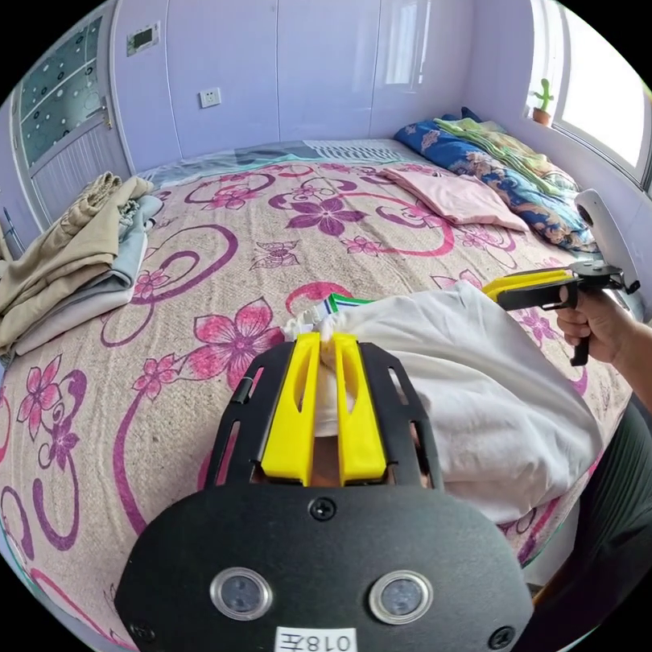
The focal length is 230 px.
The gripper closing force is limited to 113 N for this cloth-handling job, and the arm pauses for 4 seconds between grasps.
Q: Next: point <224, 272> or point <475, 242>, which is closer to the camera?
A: Point <224, 272>
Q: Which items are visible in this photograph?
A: A bed with a floral cover, folded fabrics, a white cloth, two yellow-and-black grippers, a potted cactus-like plant, a door and a window are visible.
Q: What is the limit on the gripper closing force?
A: 113 N
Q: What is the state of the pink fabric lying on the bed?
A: Folded and lying flat
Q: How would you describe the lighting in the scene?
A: The room is brightly lit, with daylight entering through an overexposed window on the right.
